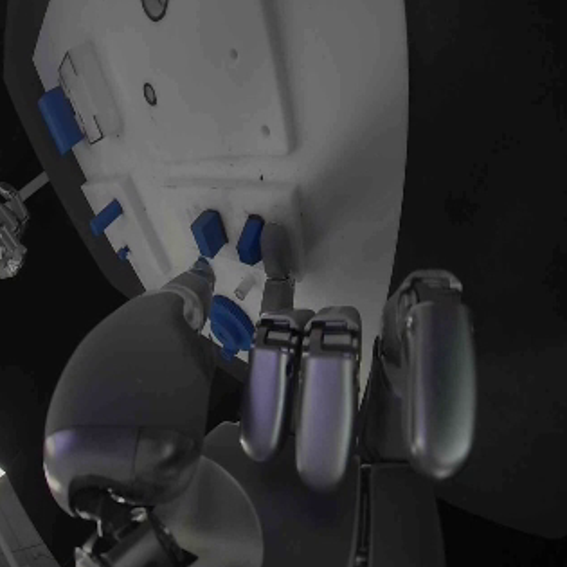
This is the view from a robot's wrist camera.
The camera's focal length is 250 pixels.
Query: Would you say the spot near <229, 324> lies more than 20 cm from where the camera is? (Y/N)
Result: Y
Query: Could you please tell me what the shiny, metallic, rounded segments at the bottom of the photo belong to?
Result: A robotic hand
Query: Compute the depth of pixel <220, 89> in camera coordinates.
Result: Maybe 10.3 cm.
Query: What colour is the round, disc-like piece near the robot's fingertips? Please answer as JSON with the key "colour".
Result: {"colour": "blue"}
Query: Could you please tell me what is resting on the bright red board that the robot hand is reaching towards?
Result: The board is actually white or pale grey rather than red, and it has several blue pieces on it.
